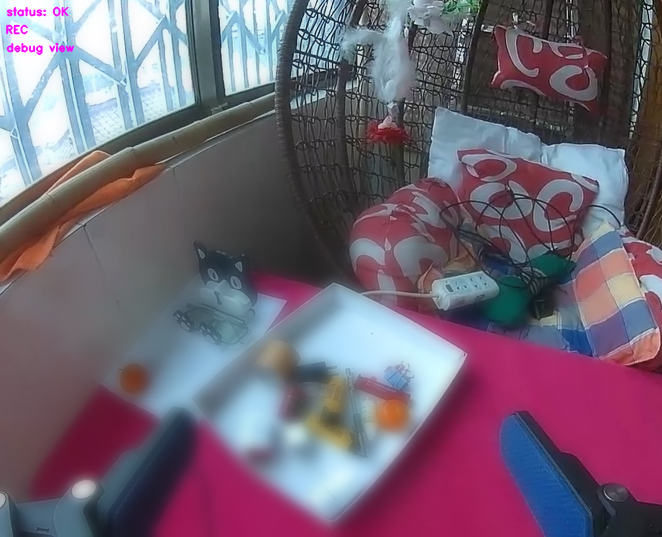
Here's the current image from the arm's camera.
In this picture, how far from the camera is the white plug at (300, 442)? 40 centimetres
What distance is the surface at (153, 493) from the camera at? 7 centimetres
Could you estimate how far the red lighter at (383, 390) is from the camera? 47 centimetres
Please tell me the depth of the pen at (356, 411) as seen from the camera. 45 centimetres
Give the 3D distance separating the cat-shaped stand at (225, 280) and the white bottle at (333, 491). 38 centimetres
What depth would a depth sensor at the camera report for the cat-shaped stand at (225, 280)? 59 centimetres
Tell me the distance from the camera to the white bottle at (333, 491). 34 centimetres
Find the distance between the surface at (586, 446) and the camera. 37 centimetres
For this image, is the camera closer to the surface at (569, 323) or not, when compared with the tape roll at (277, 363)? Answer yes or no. no
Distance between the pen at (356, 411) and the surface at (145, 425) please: 31 centimetres
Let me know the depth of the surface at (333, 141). 74 centimetres
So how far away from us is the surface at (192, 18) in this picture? 63 centimetres
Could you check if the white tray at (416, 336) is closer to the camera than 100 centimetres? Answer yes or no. yes
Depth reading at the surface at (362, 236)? 67 centimetres
